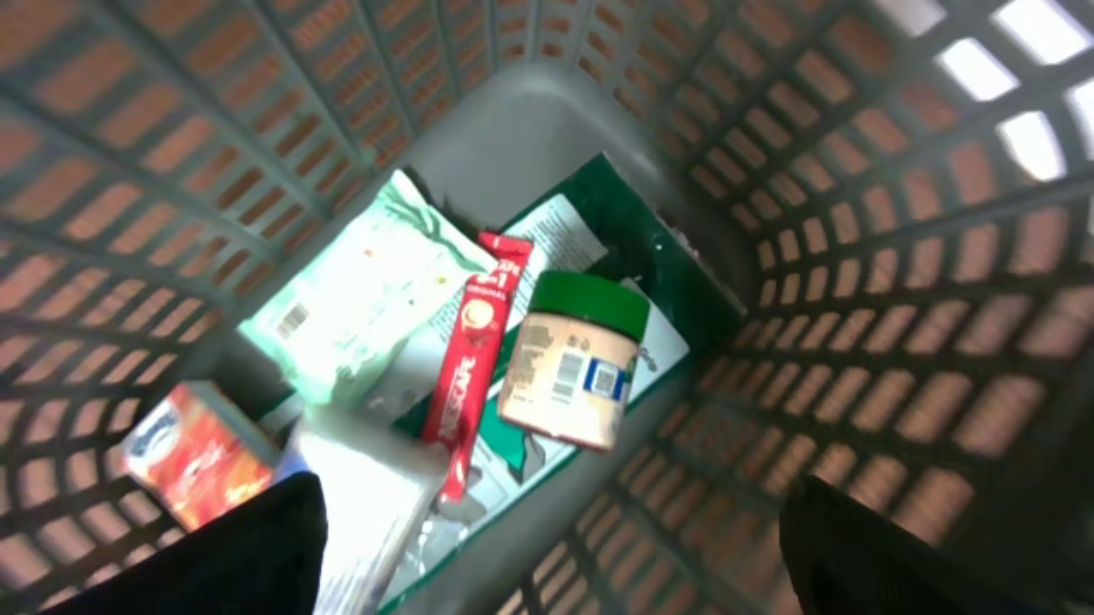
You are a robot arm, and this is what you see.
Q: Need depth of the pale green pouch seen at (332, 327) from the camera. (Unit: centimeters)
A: Roughly 31.5 cm.
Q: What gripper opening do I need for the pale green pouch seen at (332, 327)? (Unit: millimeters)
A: 72 mm wide.
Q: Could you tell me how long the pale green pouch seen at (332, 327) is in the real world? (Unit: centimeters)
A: close to 12.9 cm
